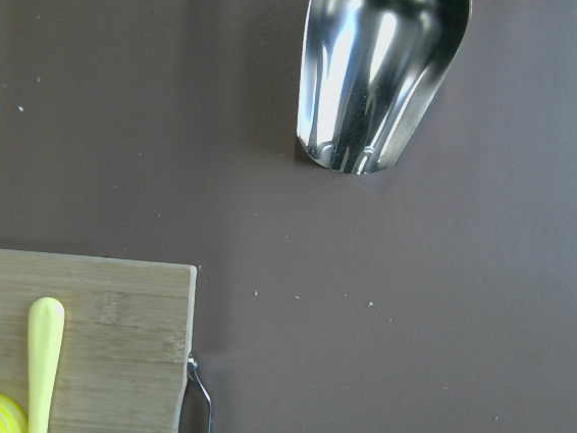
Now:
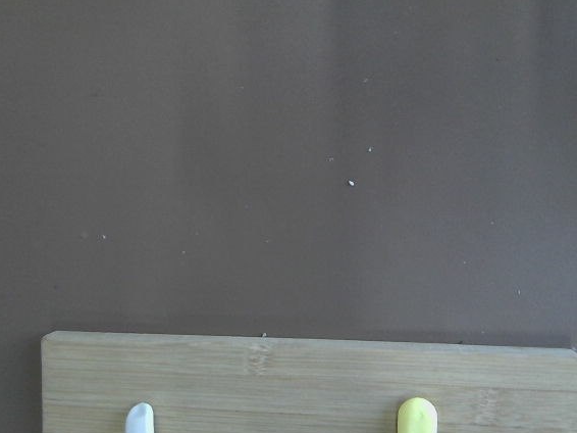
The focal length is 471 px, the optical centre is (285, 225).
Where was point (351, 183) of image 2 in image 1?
[20, 108]
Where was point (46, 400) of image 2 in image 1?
out of view
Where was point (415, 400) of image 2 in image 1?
[45, 299]
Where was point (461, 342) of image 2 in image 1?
[106, 256]
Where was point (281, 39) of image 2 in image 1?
out of view
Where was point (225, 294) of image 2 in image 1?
out of view
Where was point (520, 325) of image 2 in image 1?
[156, 243]
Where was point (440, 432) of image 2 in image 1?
[69, 329]
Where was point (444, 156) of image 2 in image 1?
[102, 92]
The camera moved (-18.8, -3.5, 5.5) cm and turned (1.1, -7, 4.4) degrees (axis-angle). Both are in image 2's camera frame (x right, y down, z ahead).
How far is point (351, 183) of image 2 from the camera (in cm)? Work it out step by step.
Match in image 1: (20, 108)
Lens distortion: small
Corrected for the turn = (20, 108) rotated by (-1.1, 7, -4.4) degrees = (85, 141)
Disparity in x = 85 - 351 = -266 px
Pixels from centre = 85 - 285 = -200 px
Depth = (focal length · move right - pixels from centre · move ahead) / disparity = (471 · (-18.8) - (-200) · 5.5) / (-266) = (-8854.8 - (-1100)) / (-266) = -7754.8 / (-266) = 29.2 cm
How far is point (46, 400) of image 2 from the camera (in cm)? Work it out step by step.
Match in image 1: out of view, so can't triangulate
Estimated depth ≈ 30.3 cm
